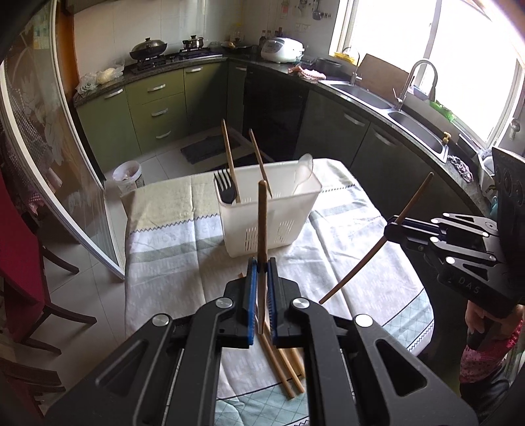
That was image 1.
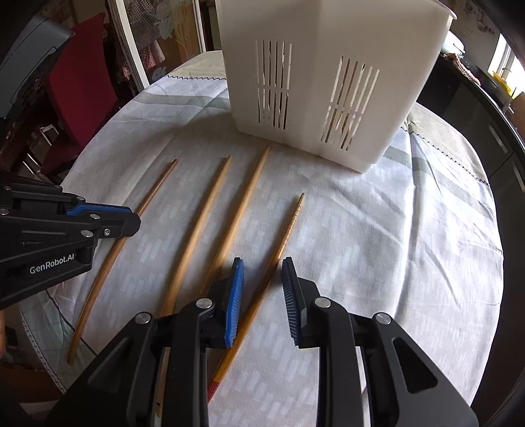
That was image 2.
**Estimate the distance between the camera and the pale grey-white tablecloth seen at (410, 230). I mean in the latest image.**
Somewhere near 13.7 cm.

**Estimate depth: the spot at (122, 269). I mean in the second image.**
About 12.7 cm from the camera.

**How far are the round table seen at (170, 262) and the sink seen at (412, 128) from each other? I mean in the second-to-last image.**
Close to 133.8 cm.

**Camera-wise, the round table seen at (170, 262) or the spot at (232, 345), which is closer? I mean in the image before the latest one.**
The spot at (232, 345), it seems.

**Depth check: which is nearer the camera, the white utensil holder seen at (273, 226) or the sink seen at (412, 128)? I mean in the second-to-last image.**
Pretty sure it's the white utensil holder.

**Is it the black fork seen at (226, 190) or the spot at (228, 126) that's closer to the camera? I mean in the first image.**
The black fork seen at (226, 190) sits closer.

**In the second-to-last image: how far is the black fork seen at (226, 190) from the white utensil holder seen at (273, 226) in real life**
I'd say 8.9 cm.

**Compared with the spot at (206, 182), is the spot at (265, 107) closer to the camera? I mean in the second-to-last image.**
Nope.

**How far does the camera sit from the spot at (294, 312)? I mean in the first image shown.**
That's 7.6 cm.

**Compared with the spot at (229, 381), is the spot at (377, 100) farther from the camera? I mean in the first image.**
Yep.

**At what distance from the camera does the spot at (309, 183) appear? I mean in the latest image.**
It's about 15.5 cm away.

